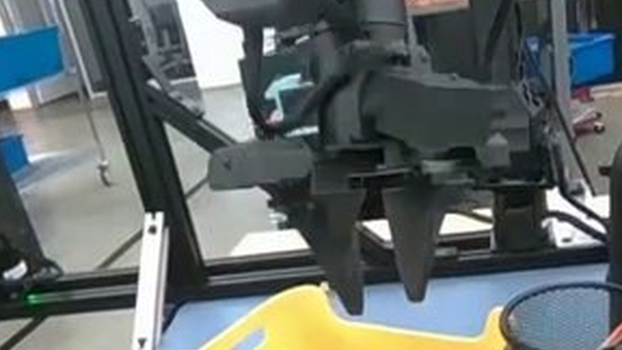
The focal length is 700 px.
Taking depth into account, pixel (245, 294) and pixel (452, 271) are 221 mm apart.
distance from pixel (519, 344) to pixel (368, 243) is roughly 329 mm
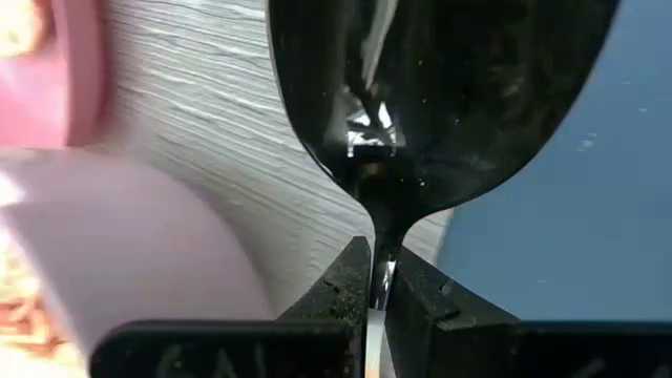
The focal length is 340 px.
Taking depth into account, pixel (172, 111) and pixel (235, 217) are 64 mm apart.
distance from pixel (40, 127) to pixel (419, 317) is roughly 291 mm
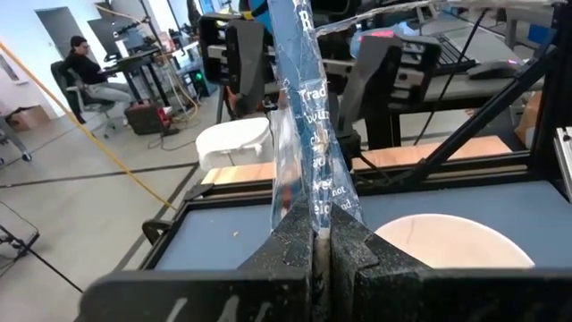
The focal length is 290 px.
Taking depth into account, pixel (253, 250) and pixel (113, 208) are 2355 mm apart.
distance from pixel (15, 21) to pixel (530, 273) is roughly 6262 mm
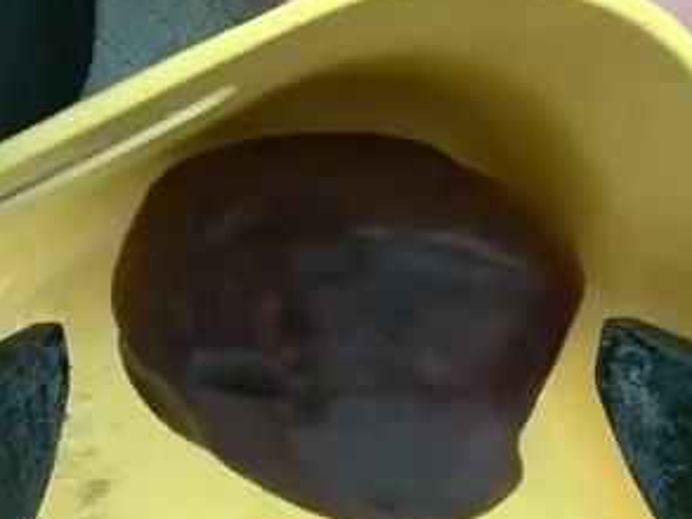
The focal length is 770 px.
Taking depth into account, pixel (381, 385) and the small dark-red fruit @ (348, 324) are 10 mm apart.
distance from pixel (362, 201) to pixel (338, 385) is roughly 27 mm
